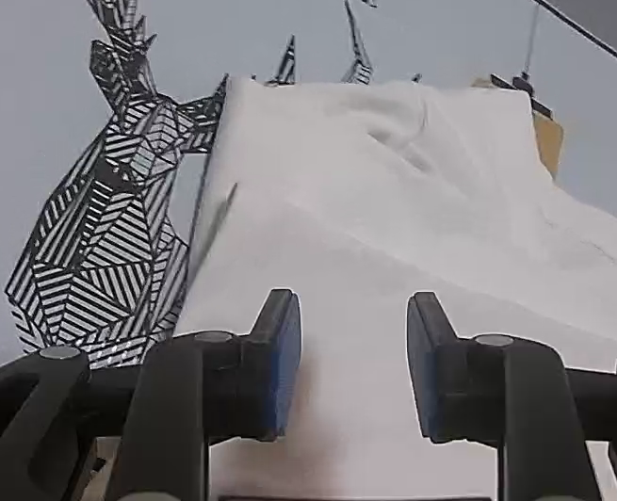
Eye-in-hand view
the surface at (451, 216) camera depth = 0.303 m.
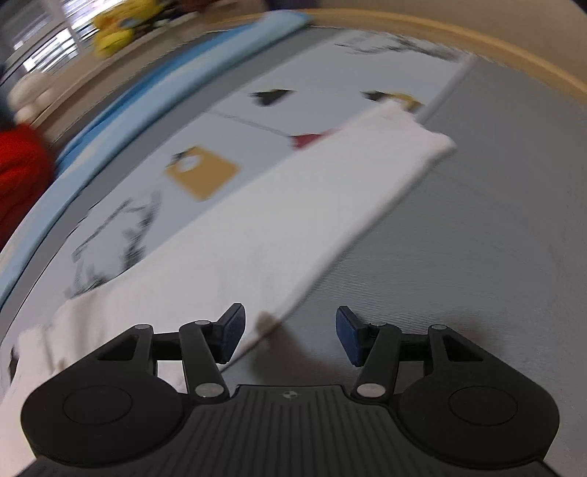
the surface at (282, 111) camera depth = 0.353 m.
